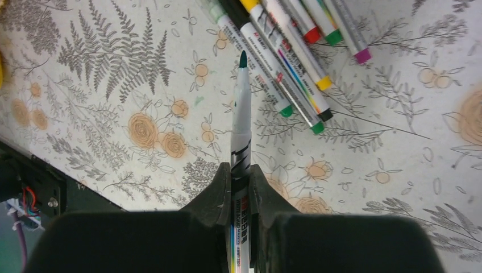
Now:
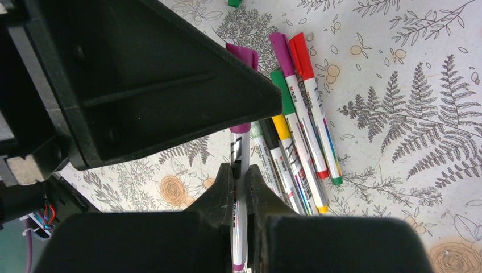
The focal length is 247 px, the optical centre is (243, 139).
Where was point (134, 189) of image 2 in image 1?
[104, 143]
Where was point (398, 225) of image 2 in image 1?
on the gripper
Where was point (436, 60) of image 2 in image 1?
out of view
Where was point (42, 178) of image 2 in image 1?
moved
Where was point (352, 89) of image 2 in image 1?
out of view
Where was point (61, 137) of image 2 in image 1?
moved
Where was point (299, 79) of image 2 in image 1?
out of view
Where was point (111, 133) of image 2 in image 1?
moved
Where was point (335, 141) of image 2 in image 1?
out of view
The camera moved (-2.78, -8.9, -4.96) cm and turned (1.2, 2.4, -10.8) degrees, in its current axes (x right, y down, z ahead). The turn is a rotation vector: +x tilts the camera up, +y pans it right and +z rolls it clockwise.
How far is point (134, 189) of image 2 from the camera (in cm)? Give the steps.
Match in image 1: (104, 143)
Lens distortion: small
Corrected for the turn = (104, 143) rotated by (-1.2, -2.4, 10.8) degrees = (91, 121)
Disparity in y = 121 − 189 = -68 px
Pixels from centre = 121 − 139 = -18 px
Depth = (focal length × move down − pixels from centre × move ahead) ÷ disparity = (247 × (-8.9) − (-18) × (-4.96)) ÷ (-68) = (-2198.3 − 89.28) ÷ (-68) = -2287.58 ÷ (-68) = 33.6 cm
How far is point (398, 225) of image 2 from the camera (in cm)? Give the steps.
Match in image 1: it moves with the camera, so can't triangulate
Depth by eye ≈ 3.3 cm
